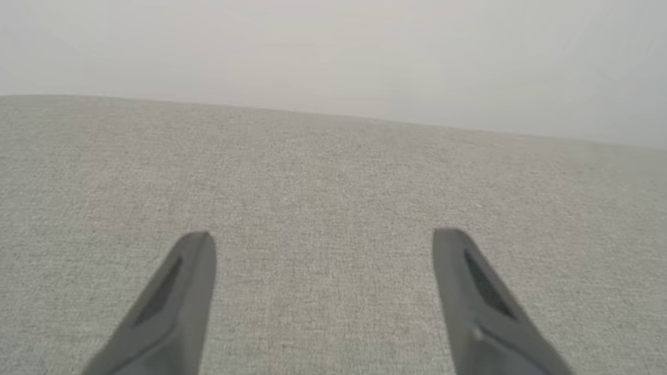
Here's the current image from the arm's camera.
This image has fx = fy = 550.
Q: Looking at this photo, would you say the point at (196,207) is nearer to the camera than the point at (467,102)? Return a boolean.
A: True
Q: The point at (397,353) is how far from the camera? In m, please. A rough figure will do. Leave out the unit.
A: 0.27
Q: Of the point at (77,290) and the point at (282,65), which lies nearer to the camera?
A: point at (77,290)
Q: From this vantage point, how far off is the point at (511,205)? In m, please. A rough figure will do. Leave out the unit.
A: 0.38
